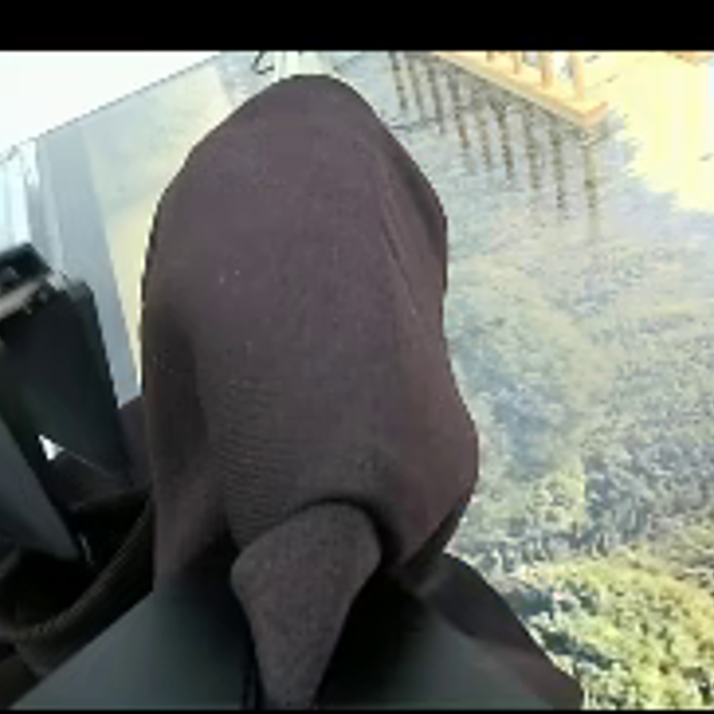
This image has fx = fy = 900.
In the depth comparison of pixel (378, 96) and pixel (641, 653), the closer one is pixel (641, 653).
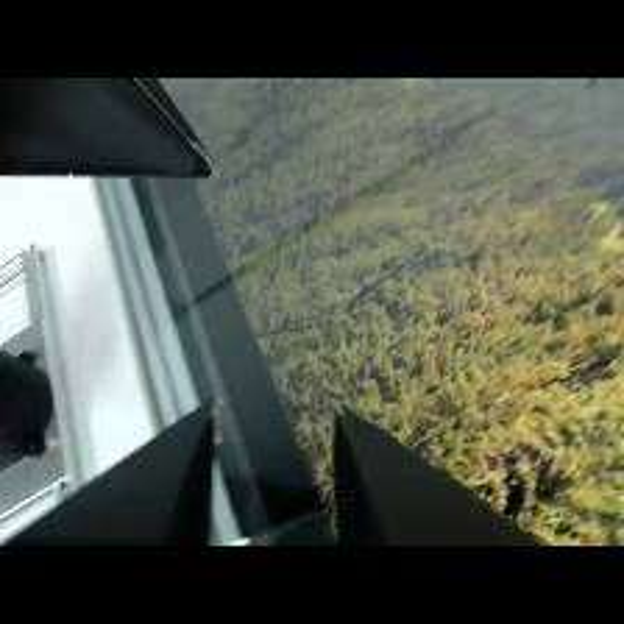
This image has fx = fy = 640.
In the depth comparison of pixel (23, 221) and pixel (318, 213), the closer one is pixel (318, 213).
